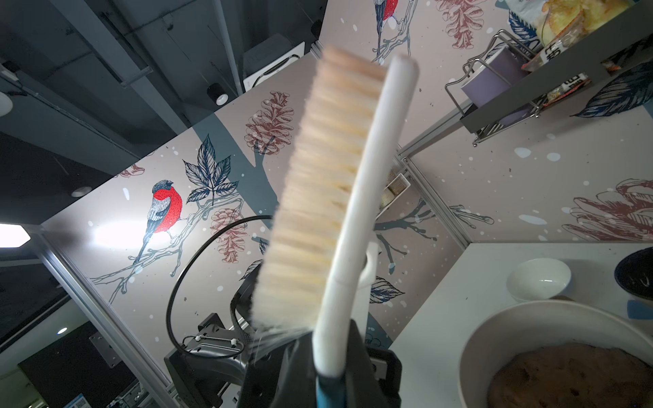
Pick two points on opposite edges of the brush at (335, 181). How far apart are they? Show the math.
Real size ≈ 8.5 cm
Opposite edges: (298, 333), (366, 61)
Size in pixels = √((366 − 298)² + (333 − 61)²) = 280 px
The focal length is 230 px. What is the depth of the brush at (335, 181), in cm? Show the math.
Depth = focal length × real size ÷ size in pixels = 230 × 8.5 ÷ 280 = 7.0 cm
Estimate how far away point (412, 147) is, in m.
0.80
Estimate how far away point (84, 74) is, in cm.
197.9
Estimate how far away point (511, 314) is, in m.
0.35
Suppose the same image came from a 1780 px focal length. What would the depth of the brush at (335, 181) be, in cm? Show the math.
Depth = focal length × real size ÷ size in pixels = 1780 × 8.5 ÷ 280 = 54.0 cm
